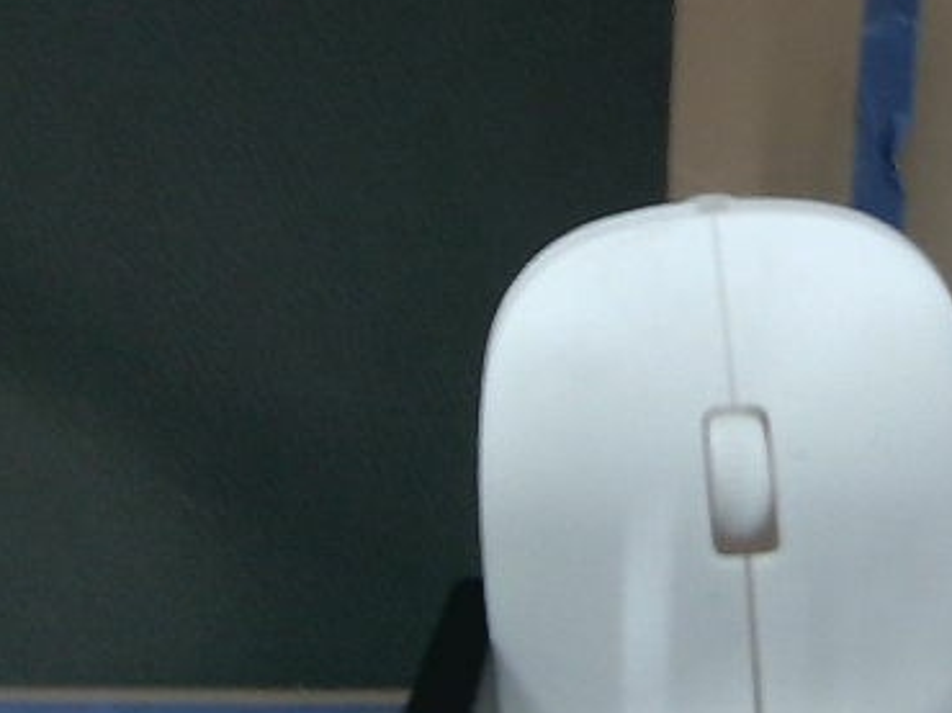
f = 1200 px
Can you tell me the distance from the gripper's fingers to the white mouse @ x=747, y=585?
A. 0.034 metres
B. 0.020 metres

A. 0.034 metres

